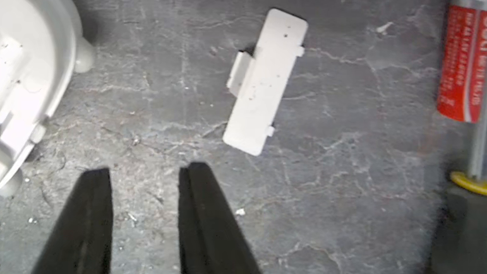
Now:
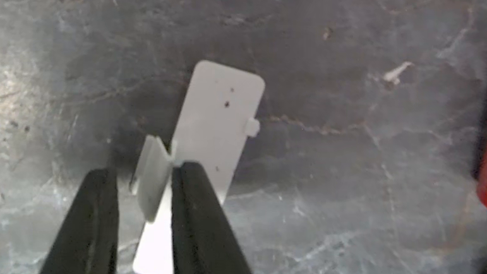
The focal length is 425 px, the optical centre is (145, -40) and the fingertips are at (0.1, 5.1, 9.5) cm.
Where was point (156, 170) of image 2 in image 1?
[242, 73]
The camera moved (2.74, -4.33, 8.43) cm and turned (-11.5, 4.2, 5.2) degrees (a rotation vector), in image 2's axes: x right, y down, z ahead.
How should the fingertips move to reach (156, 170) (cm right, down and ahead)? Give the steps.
Match in image 1: (242, 73)
Lens distortion: small
Without the rotation = (242, 73) rotated by (11.5, -4.2, -5.2) degrees = (213, -23)
Shift in y = -23 - 170 = -193 px
Pixels from centre = -23 - (-40) = 17 px
Depth = (focal length · move down - pixels from centre · move ahead) / shift = (425 · (-4.33) - 17 · 8.43) / (-193) = (-1840.25 - 143.31) / (-193) = -1983.56 / (-193) = 10.3 cm
Right of the camera ≈ 0.3 cm
Down from the camera ≈ 4.8 cm
Offset = (right, down, depth) - fingertips = (0.3, 4.8, 10.3) - (0.1, 5.1, 9.5) = (0.2, -0.3, 0.8) cm
If I closed now, would that point be between the fingertips? maybe
